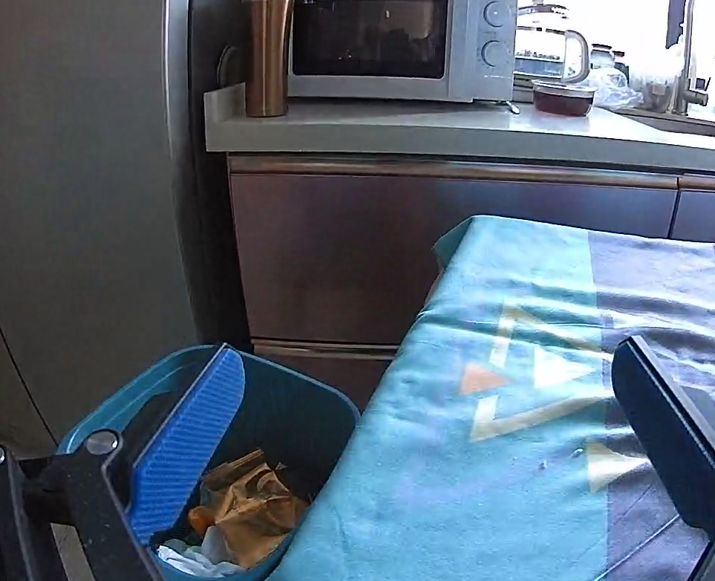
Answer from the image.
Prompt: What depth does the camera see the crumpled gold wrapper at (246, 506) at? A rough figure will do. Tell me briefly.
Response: Looks like 36 centimetres.

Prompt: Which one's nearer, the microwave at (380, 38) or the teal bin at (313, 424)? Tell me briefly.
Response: The teal bin, it seems.

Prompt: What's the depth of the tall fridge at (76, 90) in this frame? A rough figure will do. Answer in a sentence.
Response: The tall fridge at (76, 90) sits about 51 centimetres away.

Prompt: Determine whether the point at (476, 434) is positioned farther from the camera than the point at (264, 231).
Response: no

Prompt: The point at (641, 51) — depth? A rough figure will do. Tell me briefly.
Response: Looks like 91 centimetres.

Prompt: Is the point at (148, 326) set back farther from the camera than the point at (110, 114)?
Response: yes

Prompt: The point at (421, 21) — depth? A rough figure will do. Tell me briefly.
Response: 67 centimetres or so.

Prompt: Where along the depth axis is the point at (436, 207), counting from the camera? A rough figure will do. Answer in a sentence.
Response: The depth is 65 centimetres.

